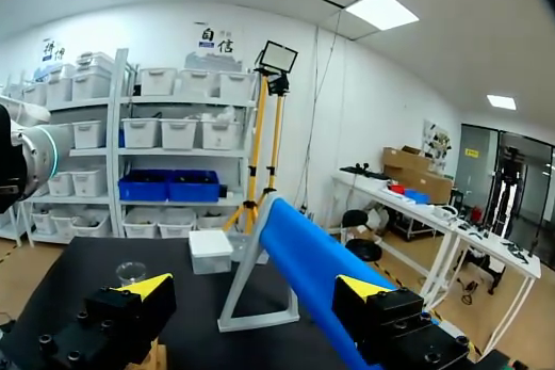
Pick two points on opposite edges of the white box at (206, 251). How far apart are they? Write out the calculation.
Real size ~ 11.1 cm
Opposite edges: (190, 253), (234, 249)
Size in pixels = sqrt((234 - 190)**2 + (253 - 249)**2) = 44 px
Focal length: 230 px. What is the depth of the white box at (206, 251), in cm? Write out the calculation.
Distance = focal length * real size / size in pixels = 230 * 11.1 / 44 = 58.0 cm
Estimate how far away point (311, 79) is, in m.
2.329
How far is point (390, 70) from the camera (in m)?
2.602
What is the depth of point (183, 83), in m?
1.555
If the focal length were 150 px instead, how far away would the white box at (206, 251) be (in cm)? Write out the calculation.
Distance = focal length * real size / size in pixels = 150 * 11.1 / 44 = 37.8 cm
